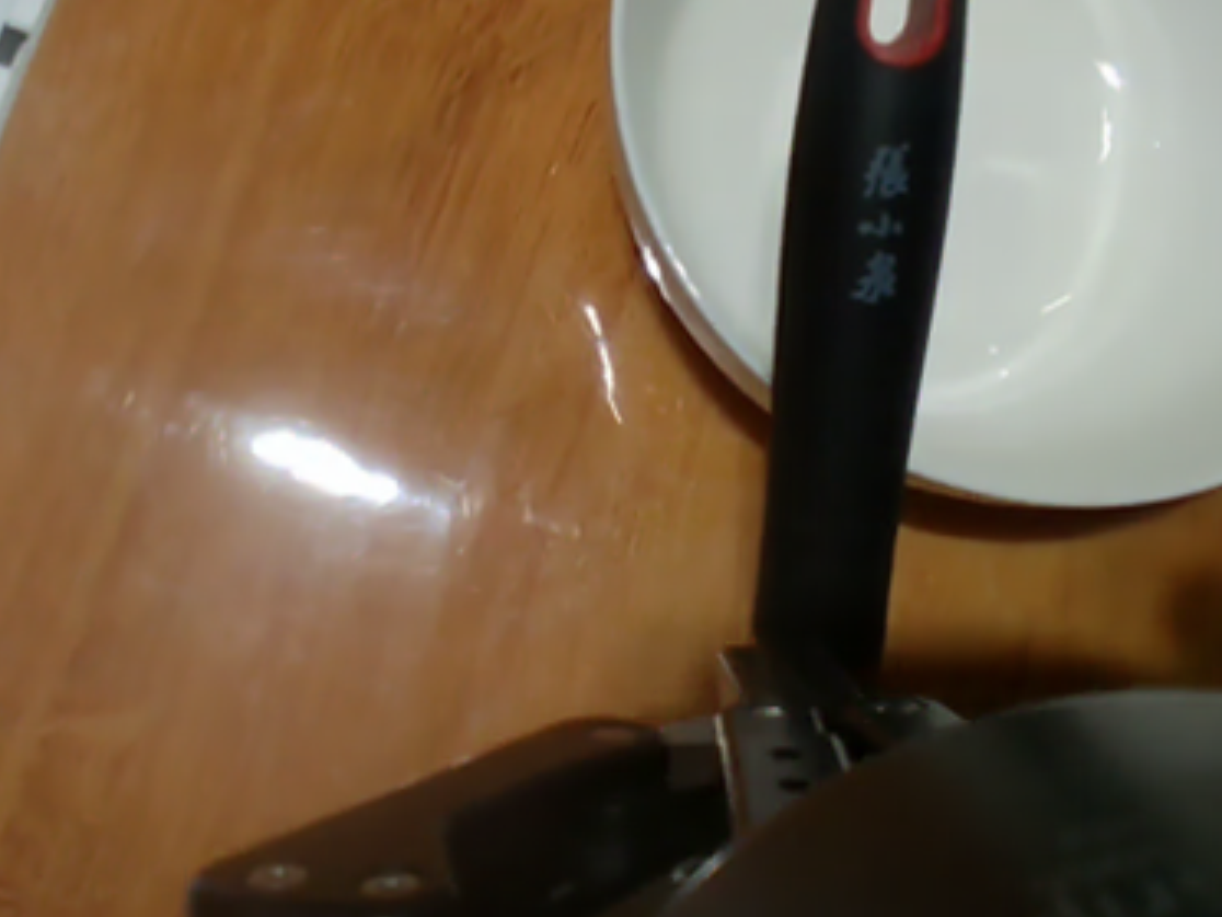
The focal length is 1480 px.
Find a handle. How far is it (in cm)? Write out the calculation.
Position in the image: (872, 169)
Edge pixels: (782, 262), (938, 282)
Size in pixels = √((938 - 782)² + (282 - 262)²) = 157 px
True size ≈ 2.5 cm
Depth = focal length · true size / size in pixels = 1480 · 2.5 / 157 = 23.6 cm
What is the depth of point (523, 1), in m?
0.39
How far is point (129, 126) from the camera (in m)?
0.38
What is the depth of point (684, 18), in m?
0.35
